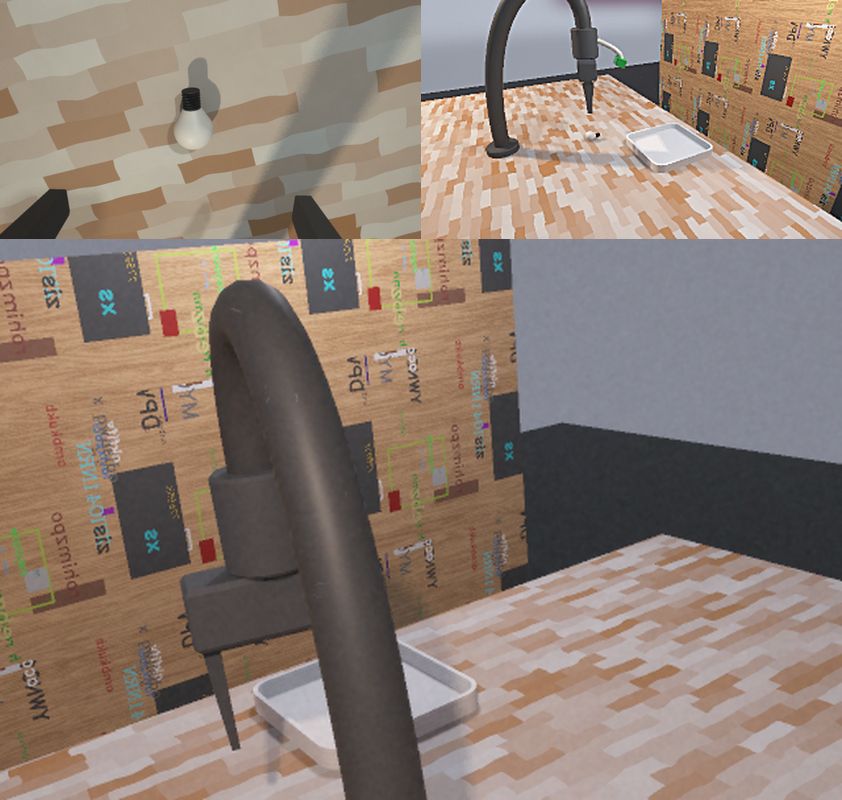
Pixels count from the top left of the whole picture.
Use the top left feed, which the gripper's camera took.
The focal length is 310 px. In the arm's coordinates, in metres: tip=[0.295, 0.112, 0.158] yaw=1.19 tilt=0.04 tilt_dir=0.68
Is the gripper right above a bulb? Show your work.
Bulb: at (192, 122)
Where the gripper would land: (187, 128)
Offset right in the image ≈ 0.004 m
Offset up in the image ≈ 0.005 m
Image right, in the arm's axes = (cos(yaw), sin(yaw)) = (cos(1.19), sin(1.19)) = (0.372, 0.928)
Image up, in the arm's axes = (-sin(yaw), cos(yaw)) = (-0.928, 0.372)
Move = offset right × image right + offset up × image up = 0.004 × (0.372, 0.928) + 0.005 × (-0.928, 0.372) = (-0.003, 0.006) m
New position = tip + move = (0.295, 0.112) + (-0.003, 0.006) = (0.292, 0.118) m
Distance to move = √((-0.003)² + 0.006²) = 0.007 m
Lined up (within 0.02 m)? 0.007 < 0.02, so yes
